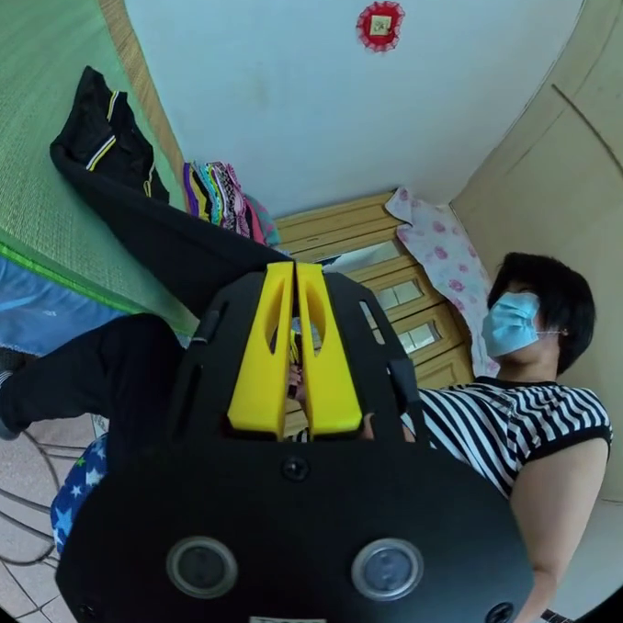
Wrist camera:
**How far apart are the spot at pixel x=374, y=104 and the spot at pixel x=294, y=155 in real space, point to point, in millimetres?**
680 mm.

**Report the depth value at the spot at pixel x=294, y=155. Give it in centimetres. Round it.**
162 cm.

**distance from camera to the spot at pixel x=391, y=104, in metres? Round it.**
1.34 m.

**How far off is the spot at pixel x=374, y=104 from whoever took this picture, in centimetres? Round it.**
132 cm.

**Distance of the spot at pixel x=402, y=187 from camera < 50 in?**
No.

